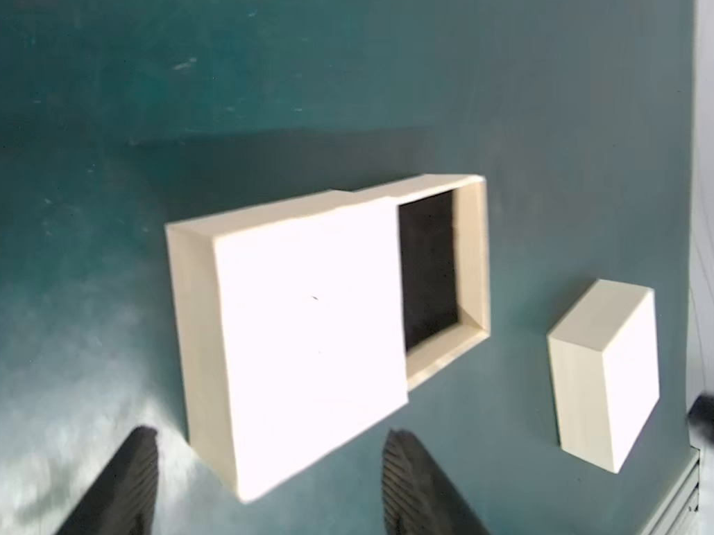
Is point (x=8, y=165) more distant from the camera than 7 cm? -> Yes
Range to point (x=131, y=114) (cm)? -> Close to 13.5 cm.
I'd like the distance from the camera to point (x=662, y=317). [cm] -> 55.2 cm, roughly.
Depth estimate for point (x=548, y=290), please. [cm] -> 36.2 cm.
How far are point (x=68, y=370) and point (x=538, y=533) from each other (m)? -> Best guess: 0.366 m.
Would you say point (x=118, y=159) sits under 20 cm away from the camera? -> Yes
